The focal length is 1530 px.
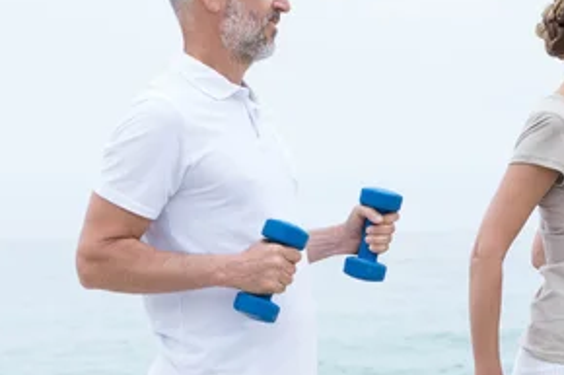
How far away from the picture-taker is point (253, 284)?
2.12 metres

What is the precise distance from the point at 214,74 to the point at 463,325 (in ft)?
37.9

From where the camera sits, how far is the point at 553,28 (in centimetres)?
264

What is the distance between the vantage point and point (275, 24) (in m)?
2.35

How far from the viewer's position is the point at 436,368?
40.5ft

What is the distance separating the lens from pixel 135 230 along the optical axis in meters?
2.19

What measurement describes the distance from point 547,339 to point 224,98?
2.21 ft

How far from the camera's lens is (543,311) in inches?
98.8

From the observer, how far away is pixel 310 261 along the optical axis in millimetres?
2524

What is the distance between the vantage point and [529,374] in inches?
98.4

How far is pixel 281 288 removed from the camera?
6.98ft

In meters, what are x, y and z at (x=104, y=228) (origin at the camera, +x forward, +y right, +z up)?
(2.17, -0.25, -0.06)

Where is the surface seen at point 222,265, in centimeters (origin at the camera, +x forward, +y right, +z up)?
(213, -8, -11)

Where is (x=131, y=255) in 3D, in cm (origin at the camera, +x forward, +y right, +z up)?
(215, -21, -10)
